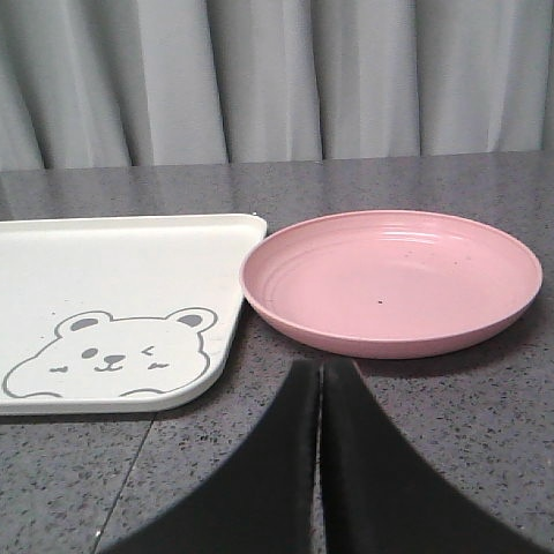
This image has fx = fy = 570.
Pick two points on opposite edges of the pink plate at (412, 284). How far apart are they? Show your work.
Actual size ≈ 18.5 cm
Opposite edges: (242, 284), (541, 284)
Size in pixels = 541 − 242 = 299 px
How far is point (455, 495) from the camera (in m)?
0.071
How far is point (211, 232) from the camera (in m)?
0.513
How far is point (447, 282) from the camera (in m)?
0.399
